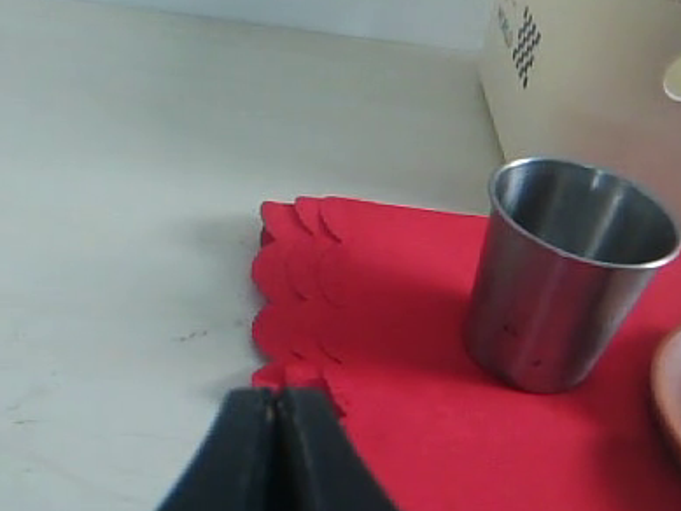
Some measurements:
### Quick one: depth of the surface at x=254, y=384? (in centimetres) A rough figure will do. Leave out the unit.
35

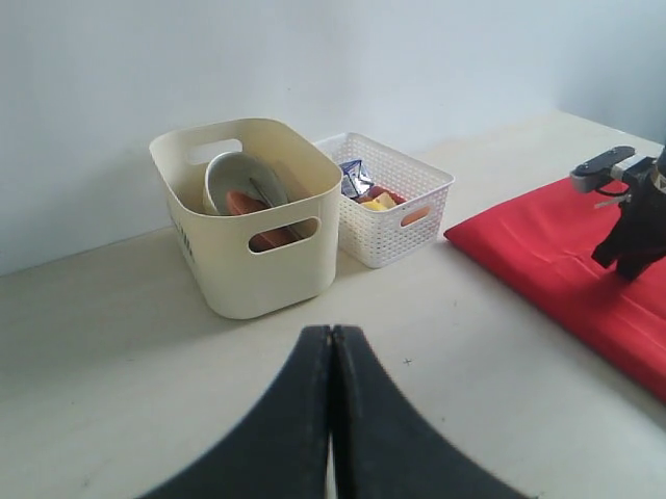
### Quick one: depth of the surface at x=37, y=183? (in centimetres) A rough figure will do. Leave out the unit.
61

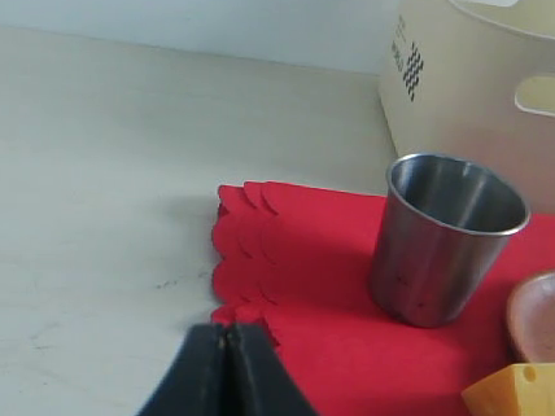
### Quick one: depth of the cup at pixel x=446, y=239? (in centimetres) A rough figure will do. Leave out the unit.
33

